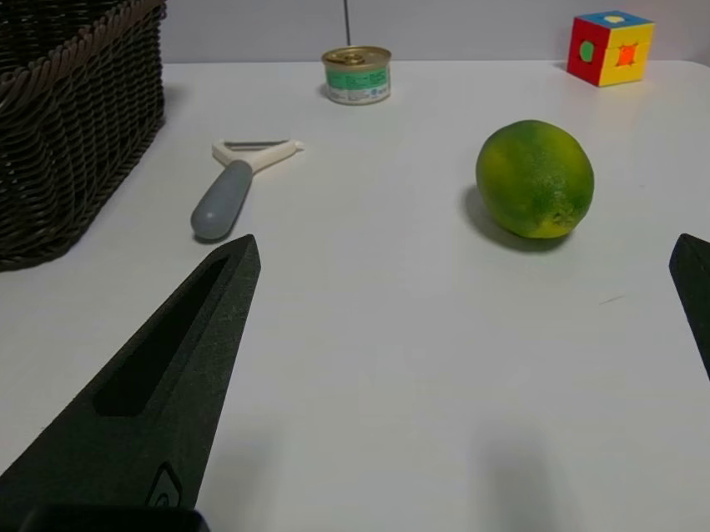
**Question:** Estimate the camera's range to the green fruit at pixel 535,179.
**Answer:** Seen from the camera, the green fruit at pixel 535,179 lies at a depth of 287 millimeters.

**Question:** From the camera's point of view, which is nearer: the grey-handled peeler at pixel 224,197 or the small tin at pixel 355,74?
**Answer:** In the depth comparison of the grey-handled peeler at pixel 224,197 and the small tin at pixel 355,74, the closer one is the grey-handled peeler.

**Question:** Point 57,62 vs point 425,206, which is nearer the lens?
**Answer:** For point 57,62 versus point 425,206, closer to the camera is point 57,62.

**Question:** how far between the small tin at pixel 355,74 and point 299,484
**Answer:** Measured point to point, the small tin at pixel 355,74 and point 299,484 are 389 millimeters apart.

**Question:** Depth-wise, point 515,35 or the coloured cube at pixel 610,47: which comes first?
**Answer:** Point 515,35 and the coloured cube at pixel 610,47 differ in depth, and the closer of them is the coloured cube at pixel 610,47.

**Question:** Of point 470,450 and point 270,338, which is a longer way from the camera?
**Answer:** Of point 470,450 and point 270,338, the more distant from the viewpoint is point 270,338.

**Question:** What distance is point 299,484 from the camera at?
**Answer:** Seen from the camera, point 299,484 lies at a depth of 212 millimeters.

**Question:** How far does point 400,229 lie from the point of view of this shot?
**Answer:** From where the picture was taken, point 400,229 is about 348 millimeters away.

